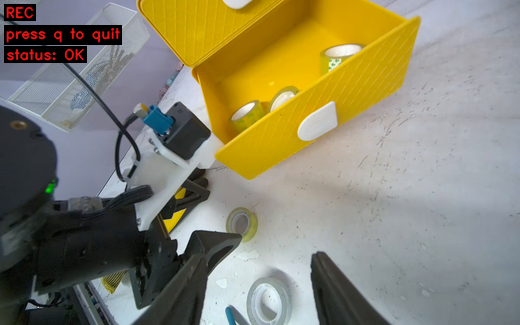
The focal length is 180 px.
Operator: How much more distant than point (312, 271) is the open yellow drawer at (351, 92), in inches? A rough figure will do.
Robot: 3 in.
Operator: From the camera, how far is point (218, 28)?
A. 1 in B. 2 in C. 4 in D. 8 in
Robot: D
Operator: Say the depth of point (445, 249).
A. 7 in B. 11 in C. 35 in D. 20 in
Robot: A
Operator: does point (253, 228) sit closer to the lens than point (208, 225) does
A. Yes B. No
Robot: A
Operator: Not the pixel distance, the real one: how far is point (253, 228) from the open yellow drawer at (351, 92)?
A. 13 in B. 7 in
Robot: B
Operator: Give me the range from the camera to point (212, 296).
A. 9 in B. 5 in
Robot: A
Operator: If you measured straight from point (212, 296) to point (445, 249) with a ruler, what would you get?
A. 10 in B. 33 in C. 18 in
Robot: A
